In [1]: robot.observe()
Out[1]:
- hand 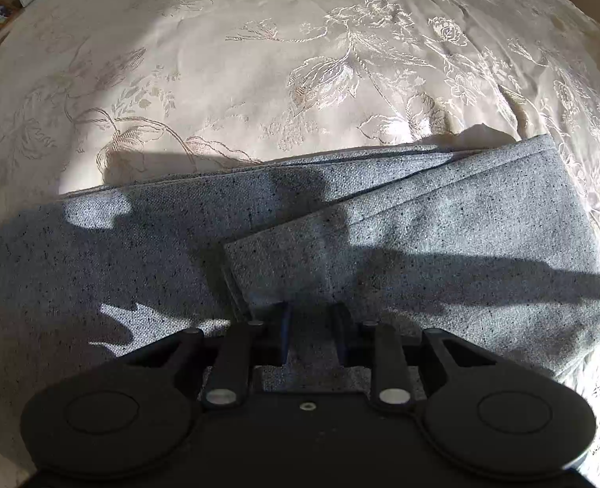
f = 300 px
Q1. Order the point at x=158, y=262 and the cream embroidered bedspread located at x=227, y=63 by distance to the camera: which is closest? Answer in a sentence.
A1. Between the cream embroidered bedspread located at x=227, y=63 and the point at x=158, y=262, the nearer to the camera turns out to be the point at x=158, y=262.

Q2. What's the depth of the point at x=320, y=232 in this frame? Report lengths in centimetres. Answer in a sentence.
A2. The distance between the lens and the point at x=320, y=232 is 14.0 centimeters.

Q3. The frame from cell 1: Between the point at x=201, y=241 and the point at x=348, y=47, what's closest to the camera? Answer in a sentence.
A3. The nearer to the camera, of the point at x=201, y=241 and the point at x=348, y=47, is the point at x=201, y=241.

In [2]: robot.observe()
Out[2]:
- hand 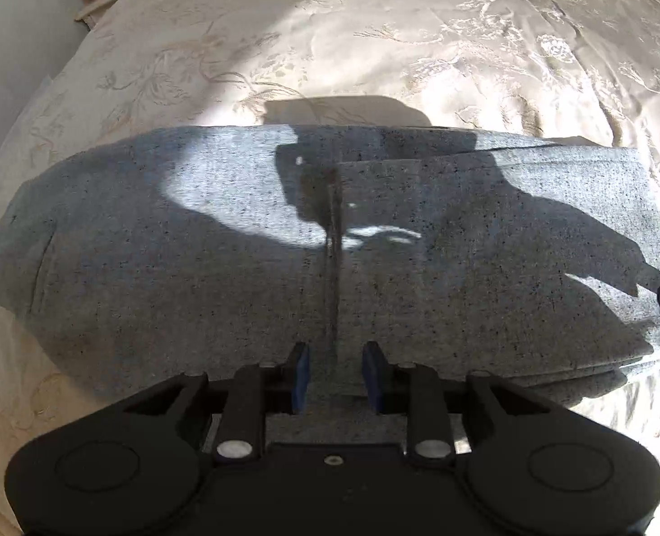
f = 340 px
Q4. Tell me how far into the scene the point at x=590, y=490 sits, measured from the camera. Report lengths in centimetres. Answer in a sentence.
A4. The depth of the point at x=590, y=490 is 3.7 centimeters.

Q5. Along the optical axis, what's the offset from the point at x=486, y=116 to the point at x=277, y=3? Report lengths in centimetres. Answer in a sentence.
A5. Relative to the point at x=486, y=116, the point at x=277, y=3 is further back by 12.5 centimeters.

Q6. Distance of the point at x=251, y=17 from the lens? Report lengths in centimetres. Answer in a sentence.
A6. The point at x=251, y=17 appears at a camera distance of 37.9 centimeters.

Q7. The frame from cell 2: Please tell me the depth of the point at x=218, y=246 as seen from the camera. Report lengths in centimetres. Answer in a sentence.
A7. The distance between the camera and the point at x=218, y=246 comes out to 21.4 centimeters.

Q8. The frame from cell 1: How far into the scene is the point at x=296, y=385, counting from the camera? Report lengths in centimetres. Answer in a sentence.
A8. From the lens, the point at x=296, y=385 is about 13.8 centimeters away.

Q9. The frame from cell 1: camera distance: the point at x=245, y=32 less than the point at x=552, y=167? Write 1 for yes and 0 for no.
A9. 0

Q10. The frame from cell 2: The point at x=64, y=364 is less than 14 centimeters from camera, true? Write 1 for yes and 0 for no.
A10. 0

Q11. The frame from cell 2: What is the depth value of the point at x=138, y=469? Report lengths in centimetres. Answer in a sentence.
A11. The point at x=138, y=469 lies at roughly 4.8 centimeters from the camera.

